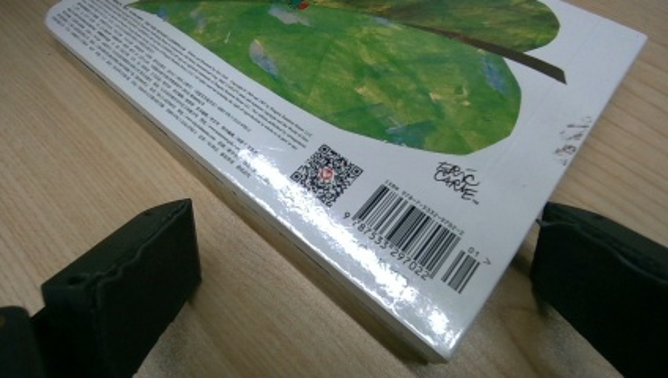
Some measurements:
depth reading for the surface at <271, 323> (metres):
0.093
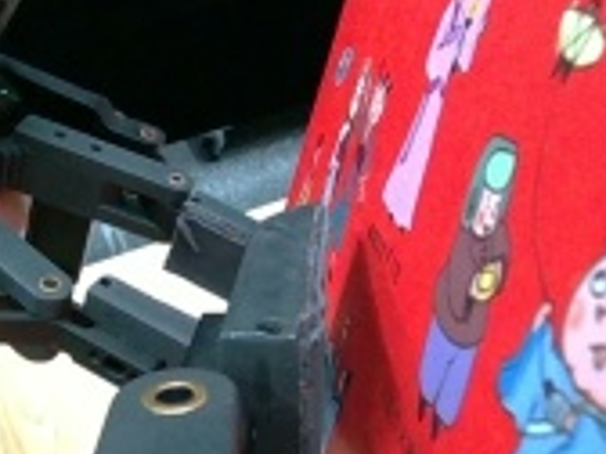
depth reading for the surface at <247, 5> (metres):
1.364
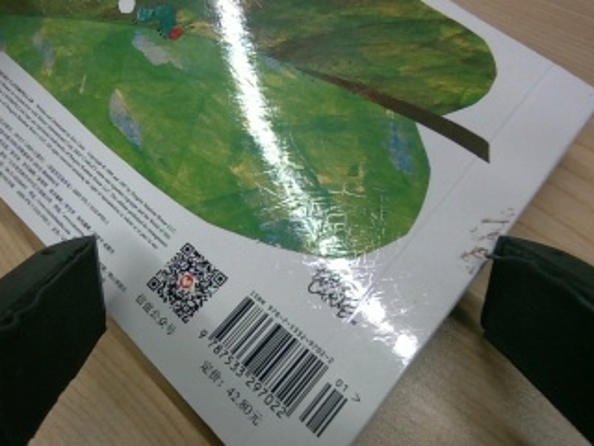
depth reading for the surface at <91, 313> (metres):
0.073
